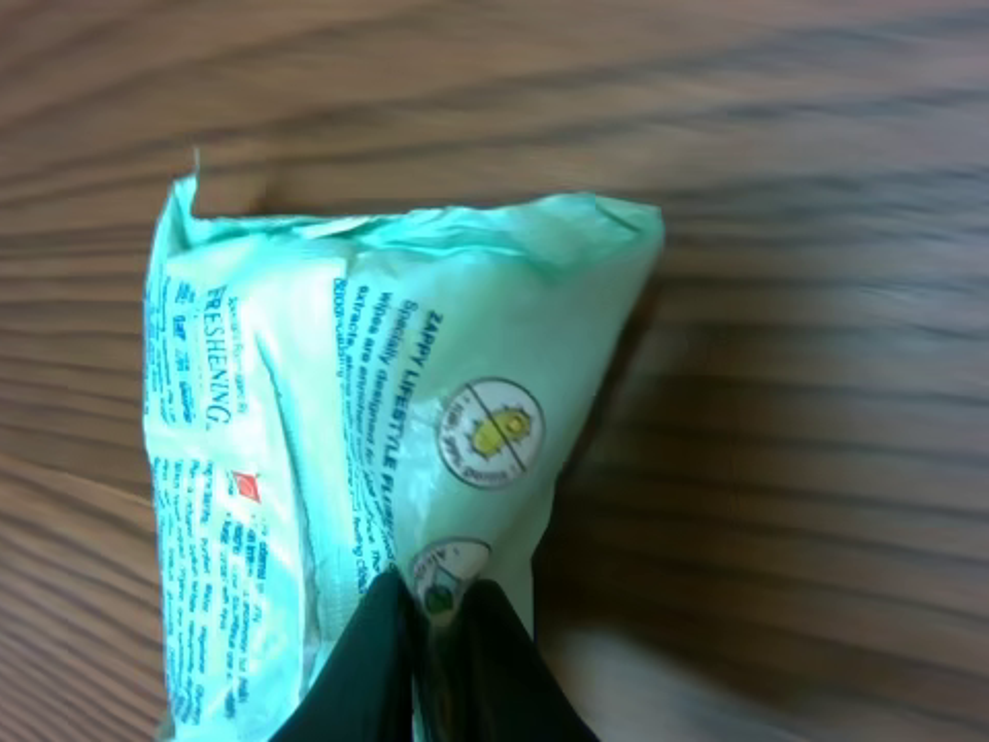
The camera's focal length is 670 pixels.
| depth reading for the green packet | 3 inches |
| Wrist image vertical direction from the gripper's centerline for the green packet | Up |
